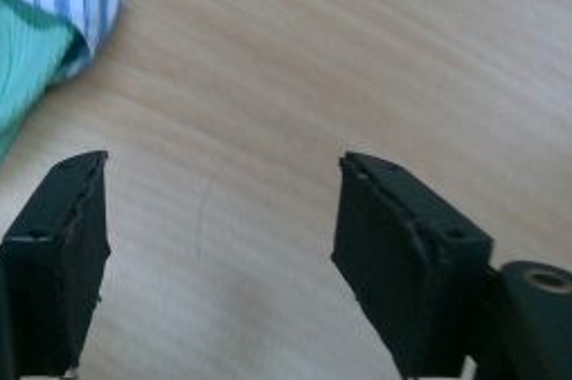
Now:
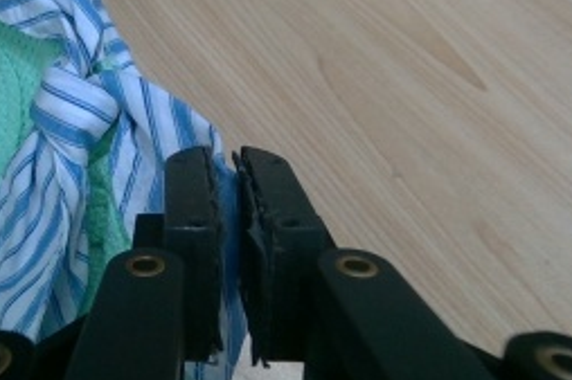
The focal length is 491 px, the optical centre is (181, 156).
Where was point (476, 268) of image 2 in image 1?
out of view
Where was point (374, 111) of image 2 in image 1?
out of view
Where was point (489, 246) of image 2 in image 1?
out of view
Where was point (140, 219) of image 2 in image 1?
on the gripper
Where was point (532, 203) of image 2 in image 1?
out of view
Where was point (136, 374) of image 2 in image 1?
on the gripper
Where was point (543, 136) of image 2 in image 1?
out of view
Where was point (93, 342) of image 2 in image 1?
on the gripper
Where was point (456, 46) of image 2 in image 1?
out of view
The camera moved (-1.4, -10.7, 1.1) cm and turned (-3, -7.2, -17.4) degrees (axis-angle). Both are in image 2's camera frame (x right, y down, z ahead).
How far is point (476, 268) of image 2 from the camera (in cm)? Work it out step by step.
Same point in image 1: out of view, so can't triangulate
Estimated depth ≈ 18.2 cm
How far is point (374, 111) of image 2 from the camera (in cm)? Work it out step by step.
Same point in image 1: out of view, so can't triangulate
Estimated depth ≈ 20.3 cm
